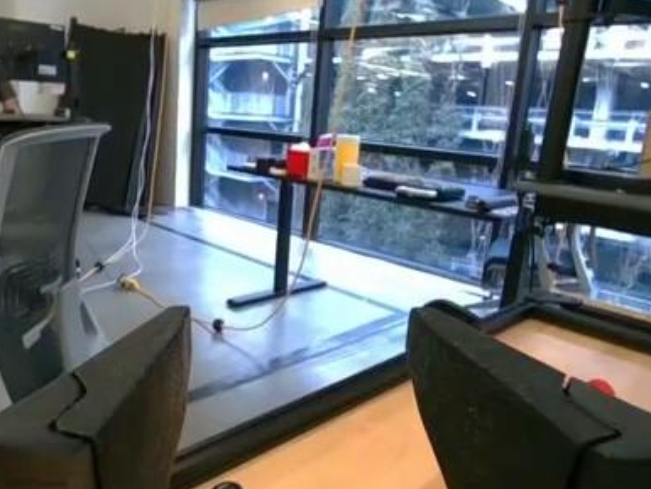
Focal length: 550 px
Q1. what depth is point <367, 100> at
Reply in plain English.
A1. I'd estimate 3.75 m.

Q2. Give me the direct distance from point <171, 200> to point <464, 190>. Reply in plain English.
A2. About 3.26 m.

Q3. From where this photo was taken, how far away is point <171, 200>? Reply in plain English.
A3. Its depth is about 4.87 m.

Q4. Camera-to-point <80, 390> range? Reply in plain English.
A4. It's 0.07 m away.

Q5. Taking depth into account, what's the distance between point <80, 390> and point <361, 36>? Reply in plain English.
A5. roughly 3.95 m

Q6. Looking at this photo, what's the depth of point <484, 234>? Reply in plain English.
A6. I'd say 3.43 m.

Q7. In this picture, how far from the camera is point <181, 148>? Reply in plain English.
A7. 4.78 m.

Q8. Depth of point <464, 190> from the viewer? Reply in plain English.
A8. About 2.26 m from the camera.

